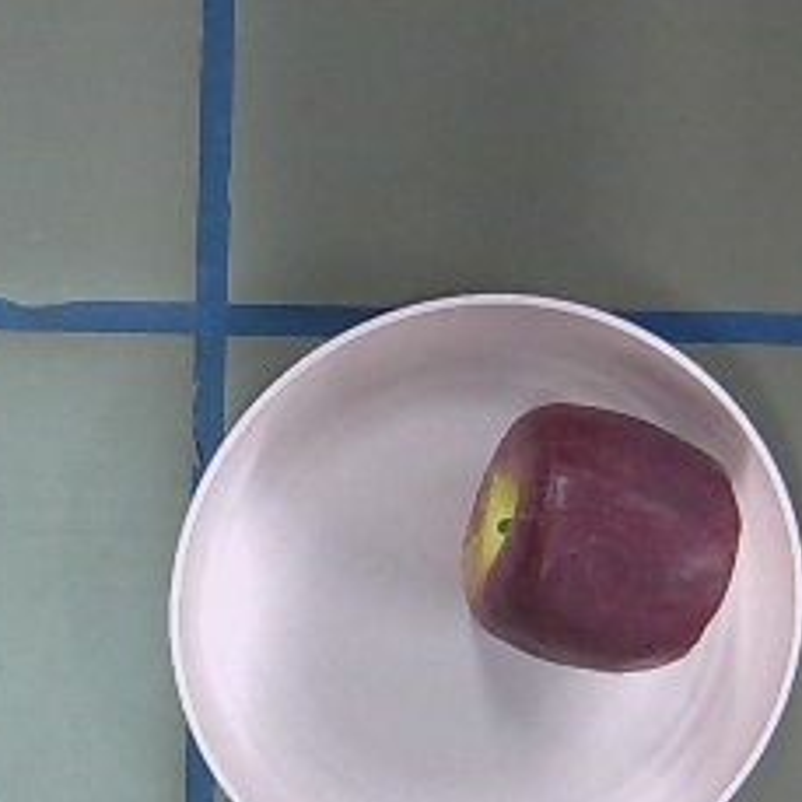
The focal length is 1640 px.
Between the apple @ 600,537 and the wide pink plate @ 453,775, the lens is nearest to the apple.
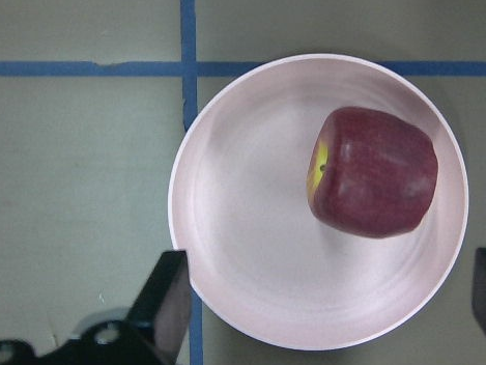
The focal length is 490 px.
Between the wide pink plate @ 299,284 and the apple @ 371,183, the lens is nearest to the apple.
